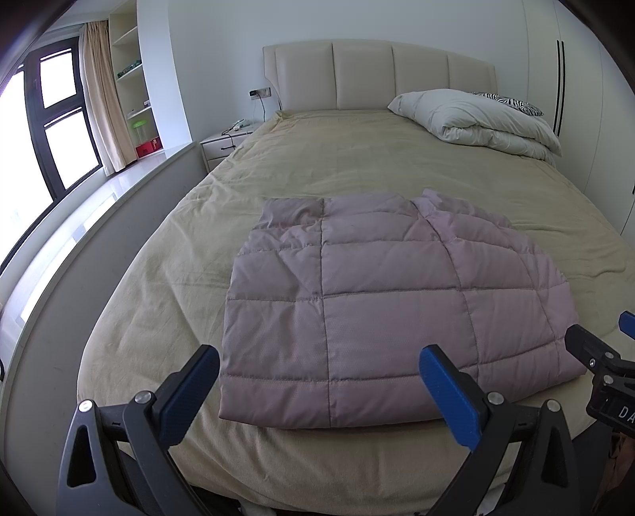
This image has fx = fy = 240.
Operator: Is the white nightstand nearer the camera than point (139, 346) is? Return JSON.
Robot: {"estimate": false}
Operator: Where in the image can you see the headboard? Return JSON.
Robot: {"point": [377, 76]}
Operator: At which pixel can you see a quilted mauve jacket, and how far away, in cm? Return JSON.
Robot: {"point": [381, 306], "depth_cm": 22}
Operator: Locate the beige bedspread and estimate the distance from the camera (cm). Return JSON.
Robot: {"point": [357, 159], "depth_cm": 72}
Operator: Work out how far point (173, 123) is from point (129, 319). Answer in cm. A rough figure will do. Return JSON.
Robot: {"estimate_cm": 202}
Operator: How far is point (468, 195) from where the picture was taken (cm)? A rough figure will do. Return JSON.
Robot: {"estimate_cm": 52}
